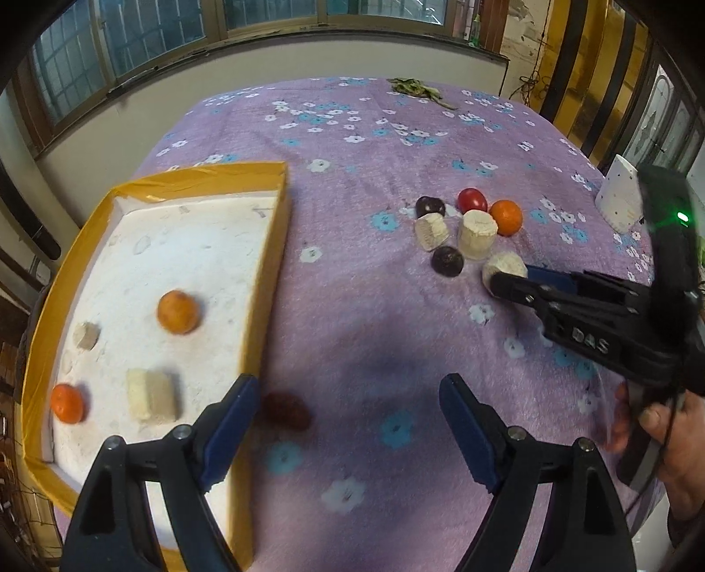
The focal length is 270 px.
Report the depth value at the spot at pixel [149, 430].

13.5cm

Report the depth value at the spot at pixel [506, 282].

16.4cm

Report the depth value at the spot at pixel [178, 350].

16.6cm

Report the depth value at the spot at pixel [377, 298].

19.2cm

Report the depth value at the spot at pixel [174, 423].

14.1cm

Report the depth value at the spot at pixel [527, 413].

14.8cm

